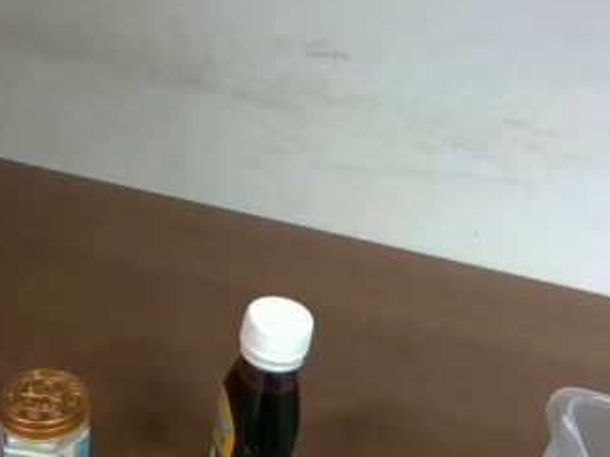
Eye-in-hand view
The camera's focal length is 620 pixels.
1. The white cap less wide than 6 cm?
yes
2. Find the distance between the white cap and the camera. (Unit: centimeters) No need to be exact. Reply in plain English.
Seen from the camera, the white cap lies at a depth of 26 cm.
3. I need the actual distance from the dark bottle at [257, 399] to the white cap at [280, 323], not the on-screen one. (Unit: centimeters) No need to be exact. Reply in plain English.
The white cap at [280, 323] lies at a distance from the dark bottle at [257, 399] of about 3 cm.
